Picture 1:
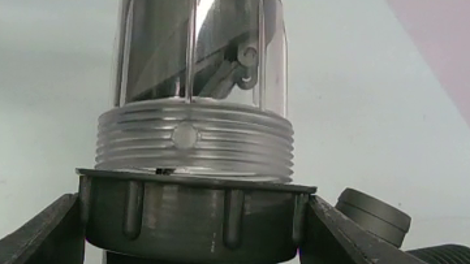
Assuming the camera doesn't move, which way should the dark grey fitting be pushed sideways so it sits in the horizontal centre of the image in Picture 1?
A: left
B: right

B

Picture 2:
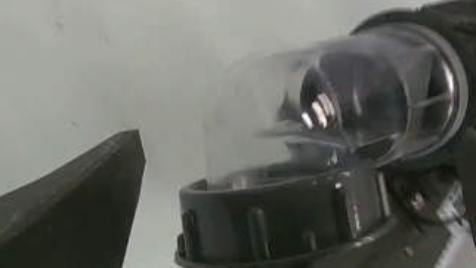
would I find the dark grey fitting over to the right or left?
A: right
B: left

A

